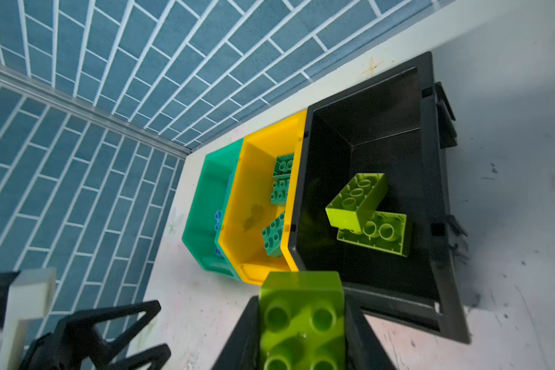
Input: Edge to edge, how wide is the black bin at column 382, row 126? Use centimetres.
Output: 11.8 cm
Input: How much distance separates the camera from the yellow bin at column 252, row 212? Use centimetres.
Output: 31.2 cm
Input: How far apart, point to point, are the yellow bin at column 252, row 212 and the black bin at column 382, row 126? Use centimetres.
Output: 19.4 cm
